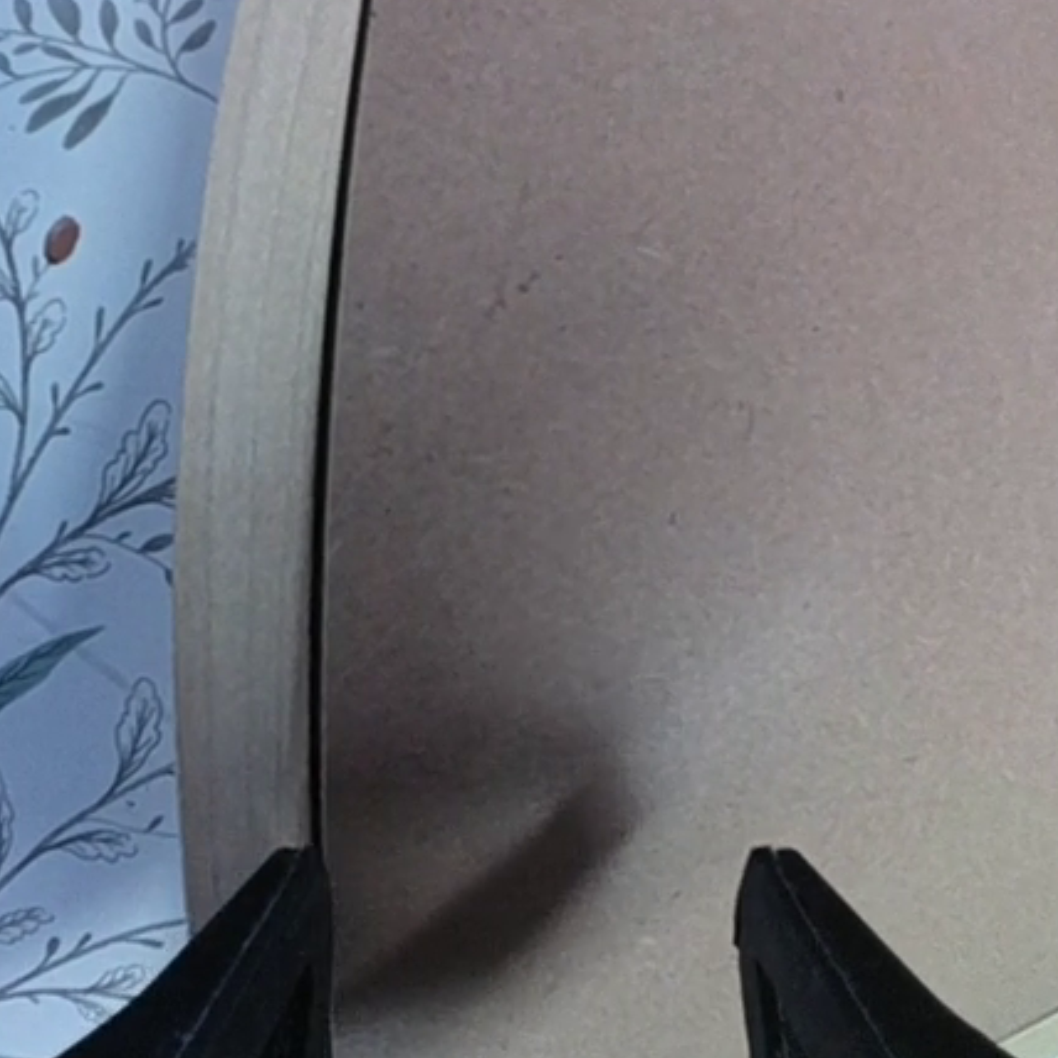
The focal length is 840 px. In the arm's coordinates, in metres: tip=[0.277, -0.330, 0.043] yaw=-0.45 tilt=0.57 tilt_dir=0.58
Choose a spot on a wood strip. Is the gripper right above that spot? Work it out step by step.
Wood strip: at (258, 322)
Spot straight below the gripper: (496, 838)
Error right in the picture ≈ -0.032 m
Error up in the picture ≈ 0.070 m
Picture right, in the arm's axes = (cos(yaw), sin(yaw)) = (cos(-0.45), sin(-0.45)) = (0.900, -0.435)
Picture up, in the arm's axes = (-sin(yaw), cos(yaw)) = (0.435, 0.900)
Move = error right * picture right + error up * picture up = -0.032 * (0.900, -0.435) + 0.070 * (0.435, 0.900) = (0.002, 0.077) m
New position = tip + move = (0.277, -0.330) + (0.002, 0.077) = (0.279, -0.253) m
Length of the move = sqrt(0.002^2 + 0.077^2) = 0.077 m
Lined up (within 0.02 m)? 0.077 >= 0.02, so no
